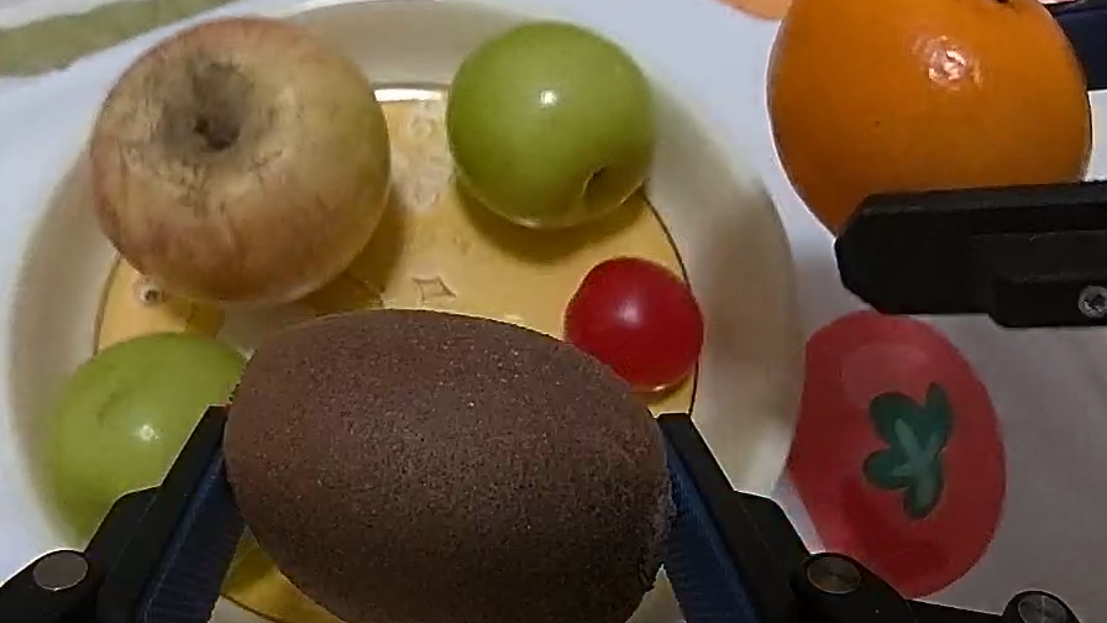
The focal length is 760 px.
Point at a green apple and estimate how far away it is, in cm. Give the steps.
Pixel: (547, 105)
Opposite edges: (446, 124), (654, 124)
Span in pixels = 654 - 446 = 208 px
True span ≈ 5.2 cm
Distance from the camera = focal length · true span / span in pixels = 760 · 5.2 / 208 = 19.0 cm
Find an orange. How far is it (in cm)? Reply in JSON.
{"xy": [918, 72], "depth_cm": 8.9}
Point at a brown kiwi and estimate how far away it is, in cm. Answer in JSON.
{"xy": [457, 485], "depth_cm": 8.5}
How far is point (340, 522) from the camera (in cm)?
8.6
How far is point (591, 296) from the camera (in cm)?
17.3
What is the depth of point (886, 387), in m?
0.18
